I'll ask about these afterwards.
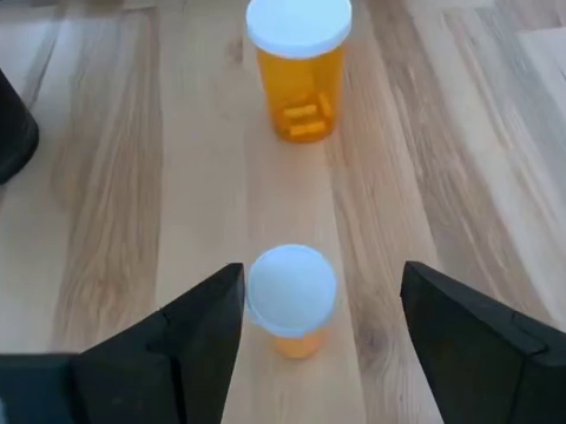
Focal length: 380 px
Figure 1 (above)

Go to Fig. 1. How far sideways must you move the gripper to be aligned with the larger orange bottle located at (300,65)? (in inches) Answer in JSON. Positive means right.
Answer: {"right_in": -0.3}
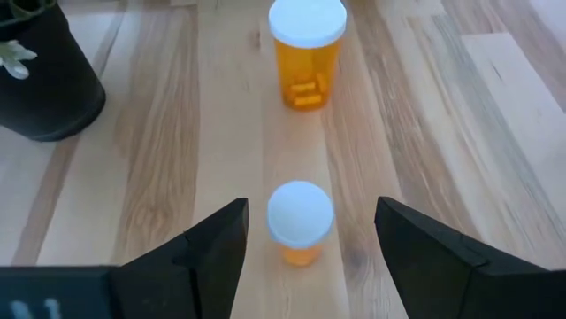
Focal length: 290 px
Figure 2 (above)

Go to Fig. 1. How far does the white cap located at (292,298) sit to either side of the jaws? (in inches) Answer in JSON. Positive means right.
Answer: {"right_in": -0.4}
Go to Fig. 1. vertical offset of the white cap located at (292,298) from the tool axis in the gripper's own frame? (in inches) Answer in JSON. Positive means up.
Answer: {"up_in": -0.2}
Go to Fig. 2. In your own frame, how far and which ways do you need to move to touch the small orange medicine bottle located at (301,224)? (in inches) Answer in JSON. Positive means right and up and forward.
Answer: {"right_in": -0.2, "up_in": -0.2, "forward_in": 0.0}
